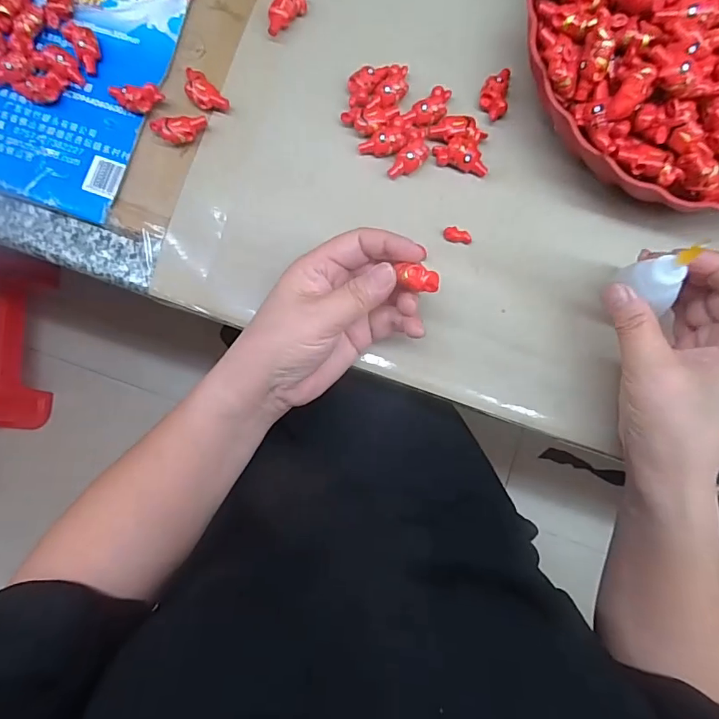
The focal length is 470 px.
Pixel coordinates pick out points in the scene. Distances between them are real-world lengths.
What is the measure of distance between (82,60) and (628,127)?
359 mm

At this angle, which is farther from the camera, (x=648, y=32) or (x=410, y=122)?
(x=410, y=122)

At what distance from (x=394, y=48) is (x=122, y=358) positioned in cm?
121.1

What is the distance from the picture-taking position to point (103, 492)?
28.5 centimetres

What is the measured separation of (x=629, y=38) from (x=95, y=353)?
130.9 centimetres

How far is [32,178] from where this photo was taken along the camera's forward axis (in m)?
0.327

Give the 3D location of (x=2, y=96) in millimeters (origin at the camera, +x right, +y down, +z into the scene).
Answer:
(-257, -189, 330)

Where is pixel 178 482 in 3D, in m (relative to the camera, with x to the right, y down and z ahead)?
(-0.109, 0.074, 0.280)

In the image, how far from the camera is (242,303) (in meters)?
0.327

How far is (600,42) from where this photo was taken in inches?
10.54

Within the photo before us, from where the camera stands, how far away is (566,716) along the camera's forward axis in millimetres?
234

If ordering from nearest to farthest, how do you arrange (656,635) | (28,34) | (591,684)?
(591,684) → (656,635) → (28,34)

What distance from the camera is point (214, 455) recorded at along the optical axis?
28.5cm

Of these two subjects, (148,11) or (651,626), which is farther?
(148,11)

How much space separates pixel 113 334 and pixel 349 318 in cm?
119.8

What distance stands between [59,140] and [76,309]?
979 millimetres

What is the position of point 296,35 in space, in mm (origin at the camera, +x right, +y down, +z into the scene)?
(-46, -233, 338)

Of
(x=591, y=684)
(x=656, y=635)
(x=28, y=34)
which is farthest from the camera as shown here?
(x=28, y=34)

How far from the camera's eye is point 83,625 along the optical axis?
0.774 ft

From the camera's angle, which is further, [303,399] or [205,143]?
[205,143]

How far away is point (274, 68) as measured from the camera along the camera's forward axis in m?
0.335

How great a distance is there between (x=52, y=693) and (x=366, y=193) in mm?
324

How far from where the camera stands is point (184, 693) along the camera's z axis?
0.698 feet
